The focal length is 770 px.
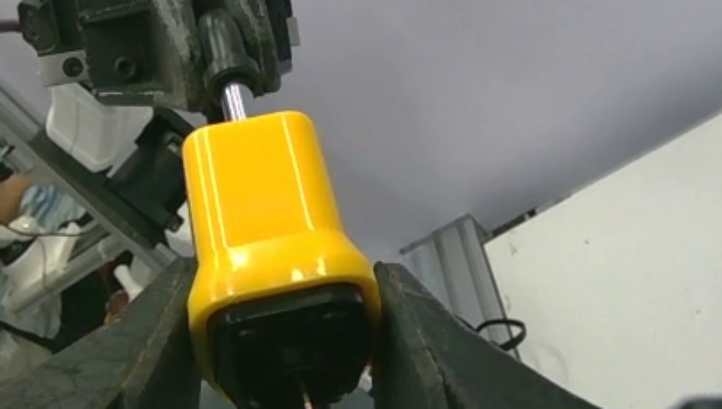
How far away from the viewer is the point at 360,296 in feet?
0.392

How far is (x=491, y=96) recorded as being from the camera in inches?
30.86

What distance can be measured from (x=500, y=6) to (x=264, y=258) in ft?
2.160

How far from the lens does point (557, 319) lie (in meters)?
0.705

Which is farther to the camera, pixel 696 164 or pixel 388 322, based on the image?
pixel 696 164

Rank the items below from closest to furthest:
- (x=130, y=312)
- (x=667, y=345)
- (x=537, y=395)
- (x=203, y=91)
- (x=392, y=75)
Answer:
(x=537, y=395)
(x=130, y=312)
(x=203, y=91)
(x=667, y=345)
(x=392, y=75)

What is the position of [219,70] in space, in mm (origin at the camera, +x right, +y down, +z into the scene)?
(-28, -26, 148)

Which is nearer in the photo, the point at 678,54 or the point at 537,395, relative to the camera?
the point at 537,395

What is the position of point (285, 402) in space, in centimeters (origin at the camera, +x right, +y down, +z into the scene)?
(-1.2, 3.1, 12.3)

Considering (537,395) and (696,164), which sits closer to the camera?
(537,395)

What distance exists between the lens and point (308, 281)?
116 mm

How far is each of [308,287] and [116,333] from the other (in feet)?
0.098

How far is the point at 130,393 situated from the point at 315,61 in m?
0.683

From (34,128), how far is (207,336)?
67.0 cm

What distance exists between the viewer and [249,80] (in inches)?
5.97

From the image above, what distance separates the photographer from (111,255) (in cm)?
135.8

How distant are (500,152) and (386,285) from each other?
0.712 metres

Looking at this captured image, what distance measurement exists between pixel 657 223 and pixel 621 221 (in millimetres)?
35

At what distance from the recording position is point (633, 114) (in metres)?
0.806

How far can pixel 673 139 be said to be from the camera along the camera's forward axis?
0.827 meters

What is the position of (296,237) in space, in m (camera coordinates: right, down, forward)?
(-0.010, 0.005, 0.120)

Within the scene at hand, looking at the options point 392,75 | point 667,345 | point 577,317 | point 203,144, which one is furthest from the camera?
point 392,75

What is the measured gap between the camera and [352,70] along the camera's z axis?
75.5 cm
